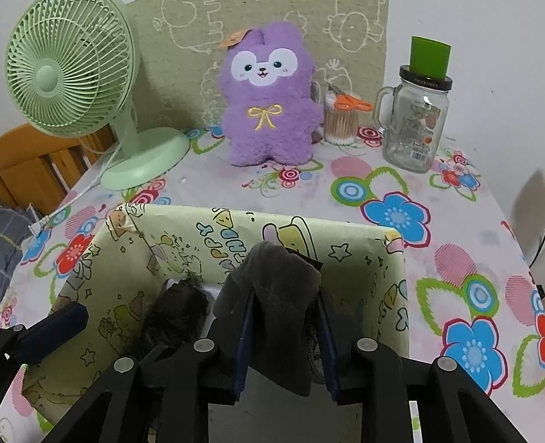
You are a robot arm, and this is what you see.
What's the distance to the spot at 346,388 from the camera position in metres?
0.061 metres or so.

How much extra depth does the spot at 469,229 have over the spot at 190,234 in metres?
Around 0.081 metres, I think.

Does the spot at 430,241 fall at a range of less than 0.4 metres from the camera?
yep

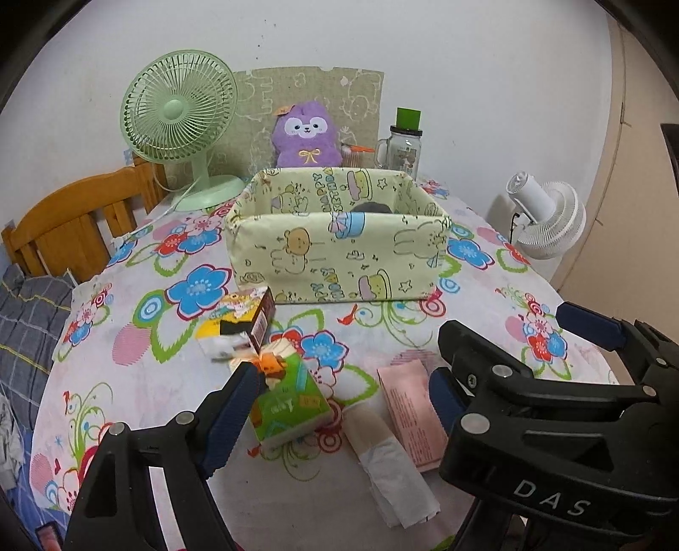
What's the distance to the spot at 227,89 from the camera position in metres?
0.297 metres or so.

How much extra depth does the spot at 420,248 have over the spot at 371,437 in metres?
Around 0.071 metres, I think.

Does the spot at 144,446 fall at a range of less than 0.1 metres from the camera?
yep

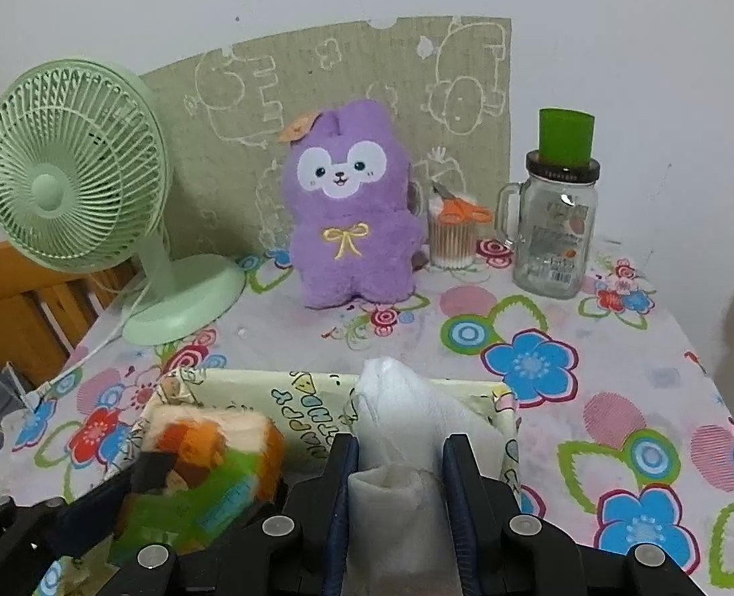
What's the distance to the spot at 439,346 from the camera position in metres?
0.359 metres or so.

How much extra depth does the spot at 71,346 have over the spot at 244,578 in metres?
Around 0.647 metres, I think.

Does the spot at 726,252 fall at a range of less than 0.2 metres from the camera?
nope

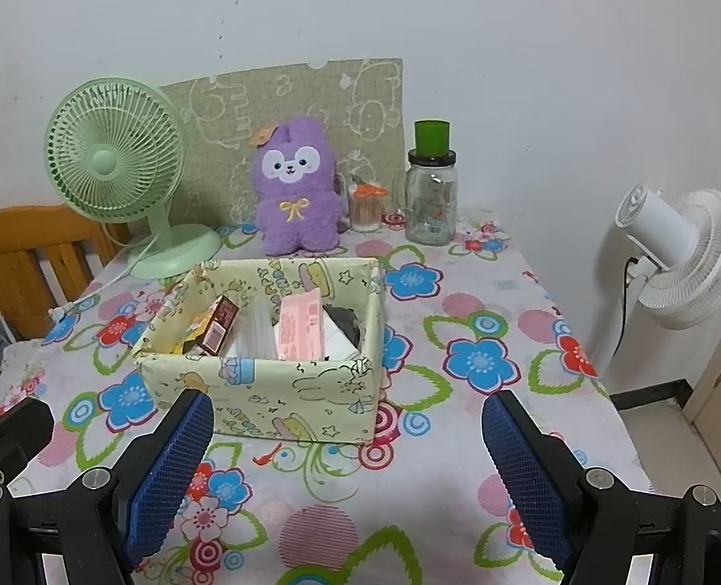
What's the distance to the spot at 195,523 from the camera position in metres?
0.261 metres or so.

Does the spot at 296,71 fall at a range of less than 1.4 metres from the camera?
yep

